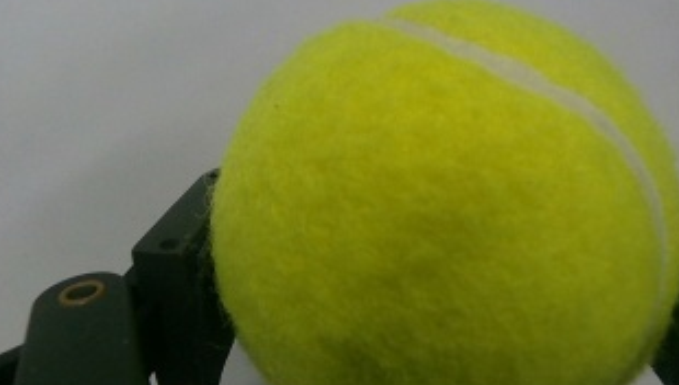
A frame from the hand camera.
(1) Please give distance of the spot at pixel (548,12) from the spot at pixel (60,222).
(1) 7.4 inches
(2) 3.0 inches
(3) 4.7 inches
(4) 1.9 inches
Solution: 1
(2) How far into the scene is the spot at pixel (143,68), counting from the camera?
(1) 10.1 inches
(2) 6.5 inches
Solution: 2
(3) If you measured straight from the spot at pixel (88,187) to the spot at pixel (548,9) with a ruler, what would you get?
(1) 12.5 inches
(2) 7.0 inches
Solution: 2
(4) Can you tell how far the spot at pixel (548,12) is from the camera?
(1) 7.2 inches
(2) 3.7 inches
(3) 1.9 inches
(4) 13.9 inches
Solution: 1
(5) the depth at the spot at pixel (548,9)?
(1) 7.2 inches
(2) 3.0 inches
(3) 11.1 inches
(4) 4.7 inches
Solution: 1
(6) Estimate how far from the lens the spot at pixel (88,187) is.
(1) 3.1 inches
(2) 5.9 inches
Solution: 2
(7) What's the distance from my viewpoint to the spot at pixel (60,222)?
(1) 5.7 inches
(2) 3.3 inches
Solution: 1
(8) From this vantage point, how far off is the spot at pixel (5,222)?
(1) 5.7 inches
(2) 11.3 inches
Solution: 1
